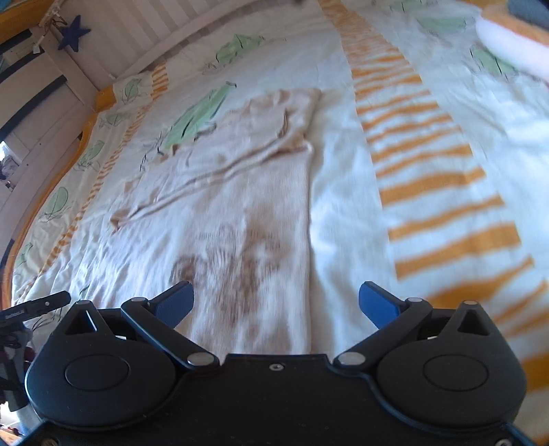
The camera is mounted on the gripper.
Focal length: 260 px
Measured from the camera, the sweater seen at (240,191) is 0.285 m away.
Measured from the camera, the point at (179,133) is 0.537 m away.
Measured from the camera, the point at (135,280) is 0.281 m away.
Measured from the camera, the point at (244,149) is 0.333 m away.
